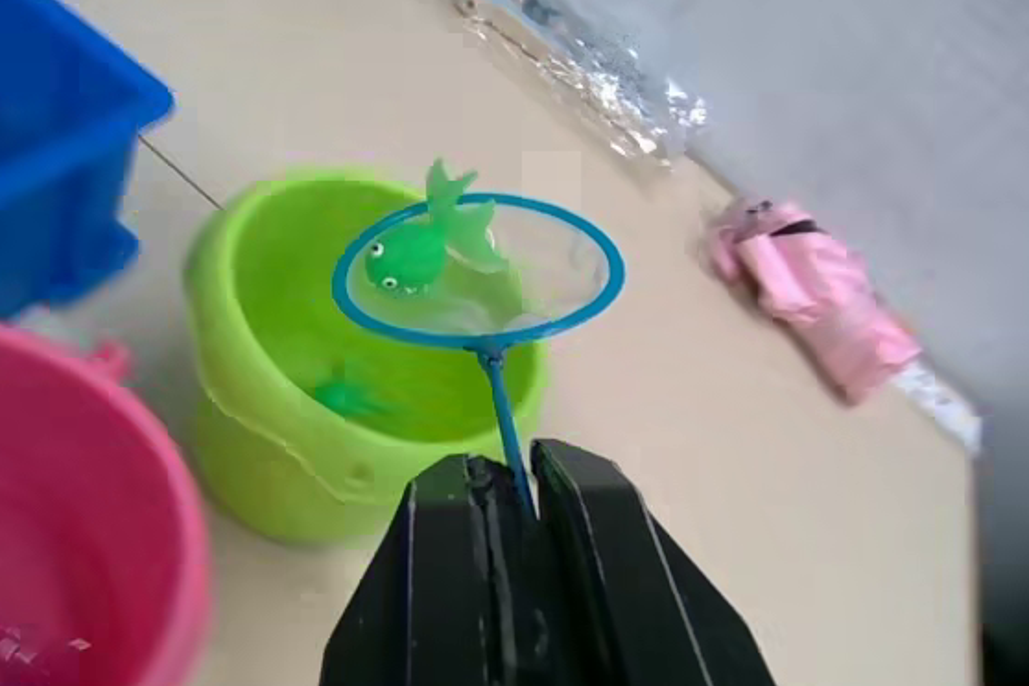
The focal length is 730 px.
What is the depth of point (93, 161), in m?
0.22
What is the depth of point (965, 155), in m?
0.55
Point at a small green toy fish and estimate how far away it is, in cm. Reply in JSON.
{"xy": [408, 259], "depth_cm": 19.6}
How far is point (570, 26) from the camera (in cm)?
58.9
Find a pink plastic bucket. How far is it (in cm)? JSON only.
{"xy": [39, 519], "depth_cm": 19.9}
